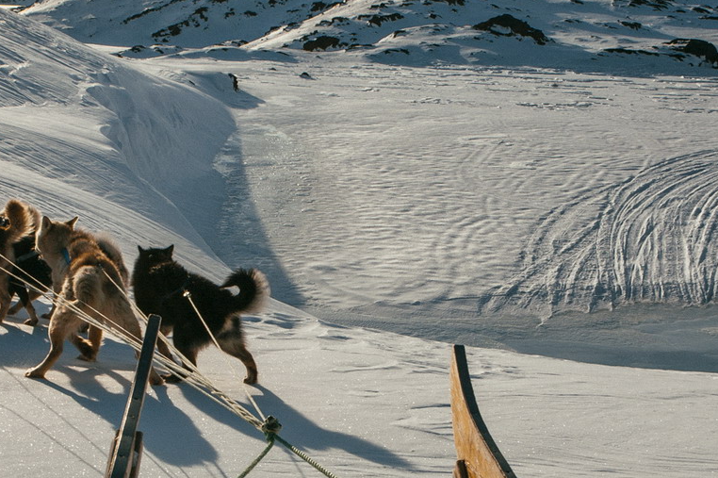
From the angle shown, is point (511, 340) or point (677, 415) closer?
point (677, 415)

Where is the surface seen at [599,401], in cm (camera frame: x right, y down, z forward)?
(183, 124, 655)

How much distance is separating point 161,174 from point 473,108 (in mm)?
11554

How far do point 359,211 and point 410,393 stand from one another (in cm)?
827

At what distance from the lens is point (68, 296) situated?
18.9 ft

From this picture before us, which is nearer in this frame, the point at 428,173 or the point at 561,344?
the point at 561,344

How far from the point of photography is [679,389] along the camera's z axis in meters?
6.95

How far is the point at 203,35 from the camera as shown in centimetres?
7696

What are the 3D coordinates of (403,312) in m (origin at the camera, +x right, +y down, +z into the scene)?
(0.54, 0.90, 10.45)

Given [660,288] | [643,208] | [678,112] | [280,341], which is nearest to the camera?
[280,341]

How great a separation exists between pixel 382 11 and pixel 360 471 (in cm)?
6334

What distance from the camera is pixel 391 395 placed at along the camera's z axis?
20.8 feet

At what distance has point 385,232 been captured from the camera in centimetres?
1341

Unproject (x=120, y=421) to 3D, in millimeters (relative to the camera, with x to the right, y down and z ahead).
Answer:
(-1446, 1108, 5158)

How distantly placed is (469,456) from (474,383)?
10.6 ft

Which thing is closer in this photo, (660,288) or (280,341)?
(280,341)

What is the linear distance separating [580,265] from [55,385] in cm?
817

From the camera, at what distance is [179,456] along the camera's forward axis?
186 inches

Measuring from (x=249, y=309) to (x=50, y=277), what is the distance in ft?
5.82

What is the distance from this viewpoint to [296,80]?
3738 cm

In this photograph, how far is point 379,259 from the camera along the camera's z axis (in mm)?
12219

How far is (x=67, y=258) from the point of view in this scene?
688 centimetres

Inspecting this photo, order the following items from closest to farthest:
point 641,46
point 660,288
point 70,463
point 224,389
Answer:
point 70,463 → point 224,389 → point 660,288 → point 641,46
